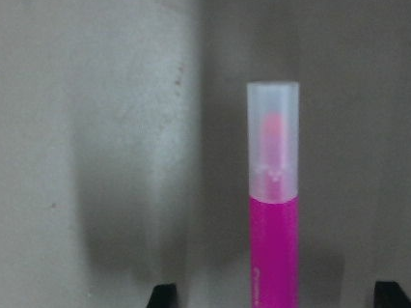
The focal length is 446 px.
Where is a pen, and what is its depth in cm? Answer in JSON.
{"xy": [273, 247], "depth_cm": 14.0}
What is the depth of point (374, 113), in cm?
14.3
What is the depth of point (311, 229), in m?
0.15
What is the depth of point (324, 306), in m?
0.16
